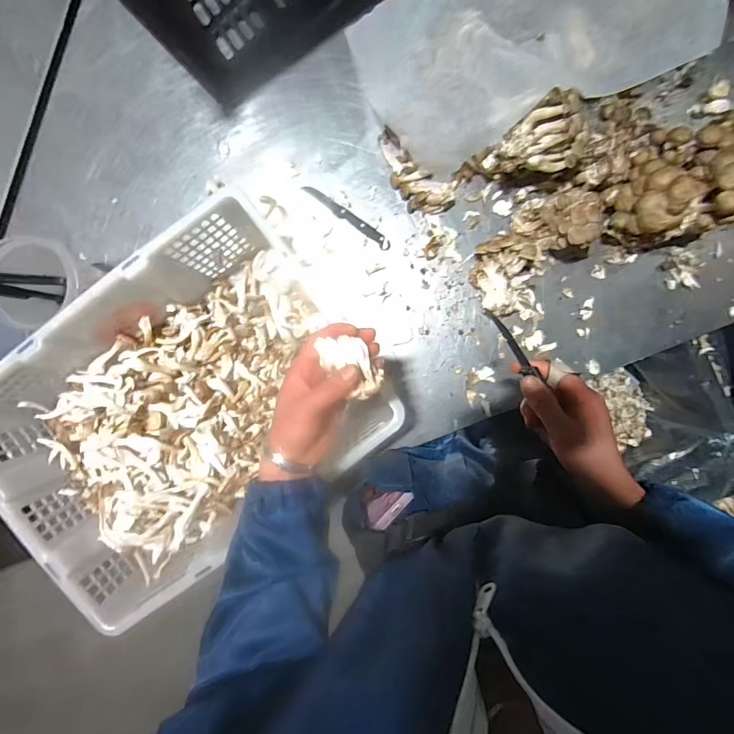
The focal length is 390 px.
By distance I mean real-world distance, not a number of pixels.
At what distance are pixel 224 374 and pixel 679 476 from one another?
95.8cm

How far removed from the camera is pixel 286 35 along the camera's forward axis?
0.616 meters

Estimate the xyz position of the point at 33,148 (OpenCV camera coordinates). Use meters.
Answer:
(-0.542, -0.354, 0.633)

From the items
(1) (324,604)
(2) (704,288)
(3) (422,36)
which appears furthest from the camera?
(2) (704,288)

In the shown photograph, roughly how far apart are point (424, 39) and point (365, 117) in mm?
128

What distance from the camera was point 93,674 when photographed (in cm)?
130.0

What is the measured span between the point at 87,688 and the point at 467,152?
187.7cm

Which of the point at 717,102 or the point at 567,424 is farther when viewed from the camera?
the point at 717,102

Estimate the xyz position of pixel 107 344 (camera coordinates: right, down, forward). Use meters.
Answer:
(-0.370, -0.033, 0.557)

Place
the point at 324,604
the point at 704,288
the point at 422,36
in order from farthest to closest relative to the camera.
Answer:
the point at 704,288 → the point at 422,36 → the point at 324,604

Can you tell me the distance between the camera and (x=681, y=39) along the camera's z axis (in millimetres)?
547

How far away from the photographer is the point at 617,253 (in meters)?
0.603

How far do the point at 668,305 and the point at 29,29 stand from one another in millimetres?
1049

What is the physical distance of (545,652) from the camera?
0.784 feet

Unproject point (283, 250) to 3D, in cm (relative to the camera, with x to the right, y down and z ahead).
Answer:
(-13.1, -18.4, 61.5)

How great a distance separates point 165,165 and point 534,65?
563 millimetres

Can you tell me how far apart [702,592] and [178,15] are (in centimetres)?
94.1

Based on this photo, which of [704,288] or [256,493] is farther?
[704,288]

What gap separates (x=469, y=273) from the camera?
2.009ft

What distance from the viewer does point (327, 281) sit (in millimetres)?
627

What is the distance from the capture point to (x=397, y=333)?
2.055ft

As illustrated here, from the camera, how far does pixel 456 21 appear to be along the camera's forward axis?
0.522 metres

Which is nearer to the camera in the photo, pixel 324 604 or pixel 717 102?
pixel 324 604
